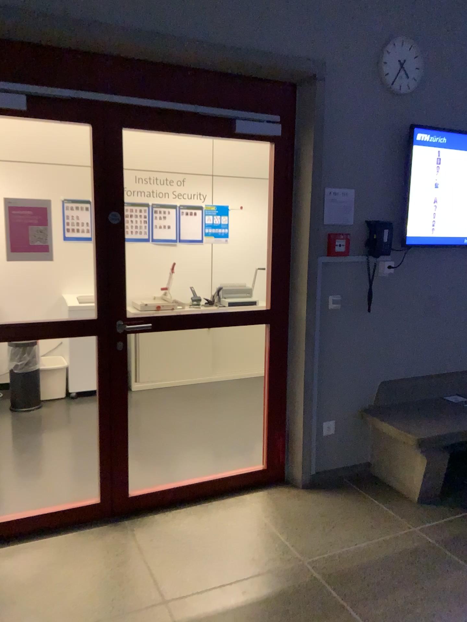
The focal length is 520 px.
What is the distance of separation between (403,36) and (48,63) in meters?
2.05

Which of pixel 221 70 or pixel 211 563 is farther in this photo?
pixel 221 70

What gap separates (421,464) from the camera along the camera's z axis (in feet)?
9.82

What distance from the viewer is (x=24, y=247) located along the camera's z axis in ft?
8.18

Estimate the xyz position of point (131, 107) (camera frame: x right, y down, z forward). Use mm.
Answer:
(-507, -989, 2590)

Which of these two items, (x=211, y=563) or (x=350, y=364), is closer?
(x=211, y=563)

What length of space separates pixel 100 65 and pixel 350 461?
2730mm

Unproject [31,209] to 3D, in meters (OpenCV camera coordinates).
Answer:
(-0.97, -0.46, 2.49)

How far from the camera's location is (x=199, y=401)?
4.75m

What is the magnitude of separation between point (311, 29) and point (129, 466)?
2.82 meters

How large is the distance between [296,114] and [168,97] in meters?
0.75

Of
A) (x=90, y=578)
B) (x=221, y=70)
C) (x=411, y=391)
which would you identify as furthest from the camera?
(x=411, y=391)

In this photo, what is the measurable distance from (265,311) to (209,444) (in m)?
1.30

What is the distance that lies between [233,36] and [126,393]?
76.8 inches

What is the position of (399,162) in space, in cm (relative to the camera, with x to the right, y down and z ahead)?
(103, -88, 320)

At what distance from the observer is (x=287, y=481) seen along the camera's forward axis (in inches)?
127

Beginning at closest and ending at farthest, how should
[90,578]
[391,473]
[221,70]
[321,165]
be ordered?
1. [90,578]
2. [221,70]
3. [321,165]
4. [391,473]

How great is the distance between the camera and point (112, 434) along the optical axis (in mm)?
2768

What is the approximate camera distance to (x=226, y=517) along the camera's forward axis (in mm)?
2816

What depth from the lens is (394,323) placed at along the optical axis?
337 centimetres

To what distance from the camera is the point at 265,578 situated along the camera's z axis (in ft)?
7.64

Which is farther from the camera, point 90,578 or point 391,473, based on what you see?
point 391,473

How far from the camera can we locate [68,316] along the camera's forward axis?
2.59 m
